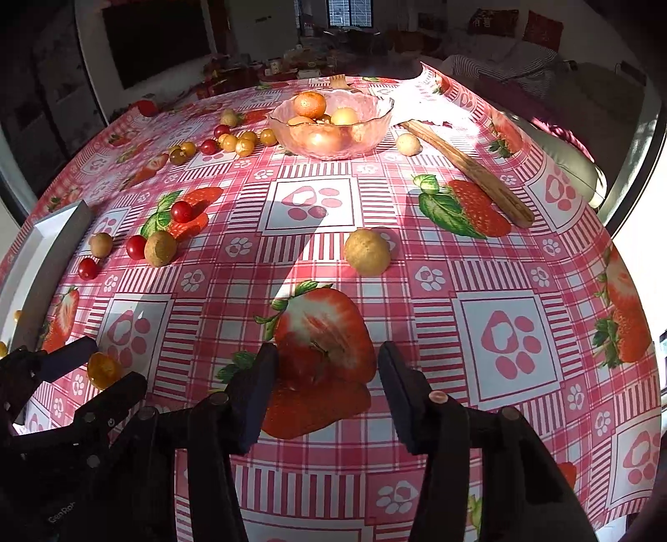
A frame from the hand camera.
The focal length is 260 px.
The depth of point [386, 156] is 237 mm.
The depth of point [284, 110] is 235 mm.
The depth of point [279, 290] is 153 mm.
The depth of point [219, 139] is 263 mm.
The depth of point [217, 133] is 283 mm.
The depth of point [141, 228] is 202 mm.
